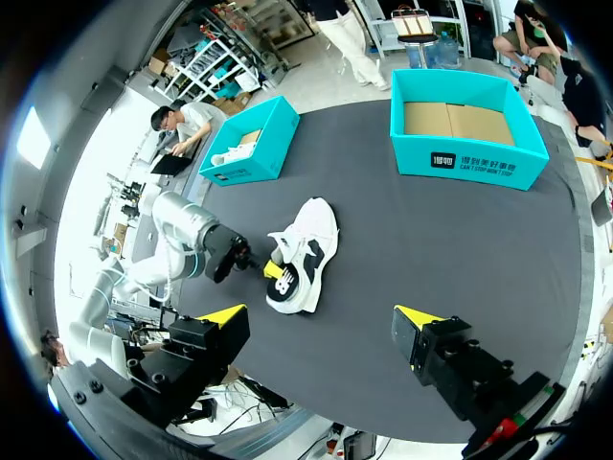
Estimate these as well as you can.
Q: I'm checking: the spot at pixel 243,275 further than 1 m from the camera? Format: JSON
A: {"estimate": false}
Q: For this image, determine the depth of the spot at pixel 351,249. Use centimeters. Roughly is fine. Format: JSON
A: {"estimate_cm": 47}
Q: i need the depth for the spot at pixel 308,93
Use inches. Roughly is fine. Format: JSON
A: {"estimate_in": 83}
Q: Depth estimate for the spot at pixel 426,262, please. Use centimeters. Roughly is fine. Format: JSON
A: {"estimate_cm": 38}
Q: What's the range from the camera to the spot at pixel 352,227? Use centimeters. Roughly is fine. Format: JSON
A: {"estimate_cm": 49}
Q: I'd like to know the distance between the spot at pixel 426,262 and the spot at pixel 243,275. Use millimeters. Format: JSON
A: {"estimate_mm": 528}
